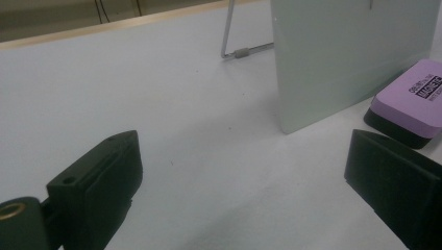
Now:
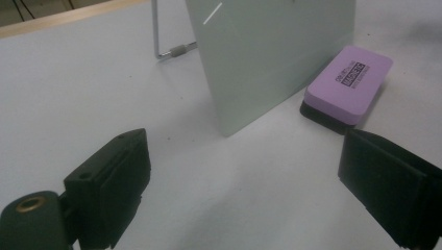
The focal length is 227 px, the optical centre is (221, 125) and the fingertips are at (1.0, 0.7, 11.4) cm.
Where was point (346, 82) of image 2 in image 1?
[422, 94]
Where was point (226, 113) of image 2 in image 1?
[290, 109]
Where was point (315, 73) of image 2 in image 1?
[383, 84]
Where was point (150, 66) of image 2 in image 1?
[215, 64]
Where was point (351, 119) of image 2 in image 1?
[427, 131]
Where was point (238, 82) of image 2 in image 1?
[306, 81]
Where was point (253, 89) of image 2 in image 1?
[320, 90]
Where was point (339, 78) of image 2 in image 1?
[413, 89]
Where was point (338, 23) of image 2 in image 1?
[415, 34]
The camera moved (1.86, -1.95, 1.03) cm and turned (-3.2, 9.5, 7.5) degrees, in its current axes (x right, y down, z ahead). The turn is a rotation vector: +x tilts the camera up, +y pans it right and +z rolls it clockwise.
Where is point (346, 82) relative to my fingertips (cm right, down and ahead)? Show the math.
In image 1: (422, 94)
Lens distortion: small
Corrected for the turn = (422, 94) rotated by (3.2, -9.5, -7.5) degrees = (359, 64)
Shift in y = 64 − 82 = -18 px
Pixels from centre = 64 − 125 = -61 px
Depth = (focal length × move down − pixels from centre × move ahead) / shift = (227 × (-1.95) − (-61) × 1.03) / (-18) = (-442.65 − (-62.83)) / (-18) = -379.82 / (-18) = 21.1 cm
Right of the camera ≈ 11.8 cm
Down from the camera ≈ -4.0 cm
Offset = (right, down, depth) − fingertips = (11.8, -4.0, 21.1) − (1.0, 0.7, 11.4) = (10.8, -4.7, 9.7) cm
Is that point where the fingertips would close? no
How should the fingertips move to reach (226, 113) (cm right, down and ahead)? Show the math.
In image 1: (290, 109)
Lens distortion: small
Corrected for the turn = (290, 109) rotated by (3.2, -9.5, -7.5) degrees = (248, 91)
Shift in x = 248 − 226 = 22 px
Pixels from centre = 248 − 221 = 27 px
Depth = (focal length × move right − pixels from centre × move ahead) / shift = (227 × 1.86 − 27 × 1.03) / 22 = (422.22 − 27.81) / 22 = 394.41 / 22 = 17.9 cm
Right of the camera = (x − centre x) × depth / focal length = (226 − 221) × 17.9 / 227 = 0.4 cm
Down from the camera = (y − centre y) × depth / focal length = (113 − 125) × 17.9 / 227 = -0.9 cm
Offset = (right, down, depth) − fingertips = (0.4, -0.9, 17.9) − (1.0, 0.7, 11.4) = (-0.6, -1.6, 6.5) cm
Is that point where the fingertips would close? no
